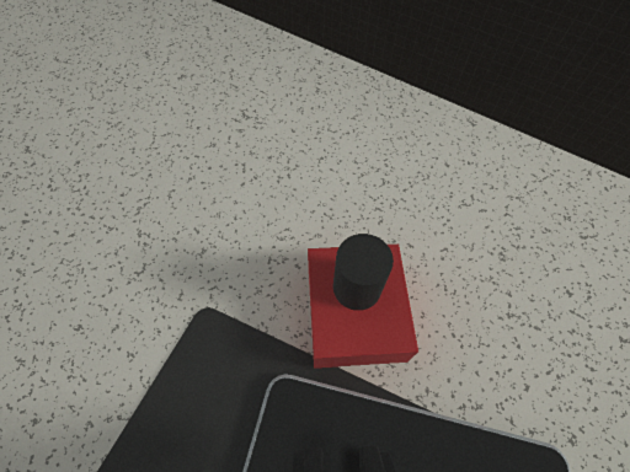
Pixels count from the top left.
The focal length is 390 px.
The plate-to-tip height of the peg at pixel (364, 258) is 3.7 cm.
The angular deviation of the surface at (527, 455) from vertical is 90 deg.
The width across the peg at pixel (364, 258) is 2.7 cm.
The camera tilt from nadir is 28 deg.
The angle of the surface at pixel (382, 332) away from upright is 90 deg.
